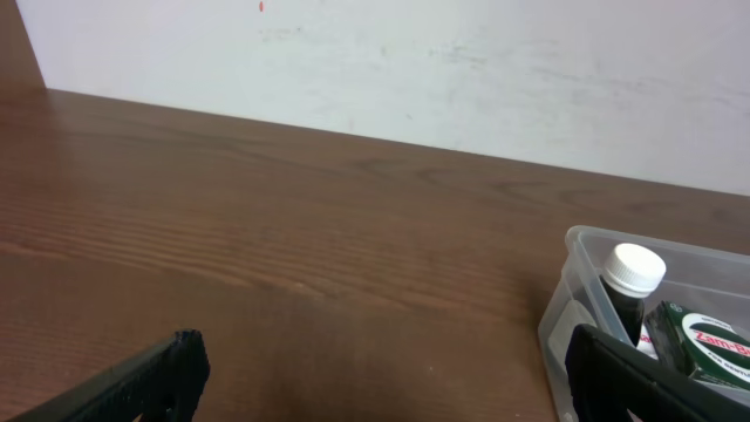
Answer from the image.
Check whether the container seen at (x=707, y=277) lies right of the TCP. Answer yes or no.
yes
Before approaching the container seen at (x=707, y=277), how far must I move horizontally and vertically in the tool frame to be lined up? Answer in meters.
right: 0.253 meters and down: 0.100 meters
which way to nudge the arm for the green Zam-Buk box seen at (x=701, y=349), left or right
right
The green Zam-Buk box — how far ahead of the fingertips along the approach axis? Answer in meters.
approx. 0.108 meters
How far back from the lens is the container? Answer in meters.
approx. 0.290 meters
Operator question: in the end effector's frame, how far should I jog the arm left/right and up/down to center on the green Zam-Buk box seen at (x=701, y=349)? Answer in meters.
right: 0.208 meters and down: 0.114 meters
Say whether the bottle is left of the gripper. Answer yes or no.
no
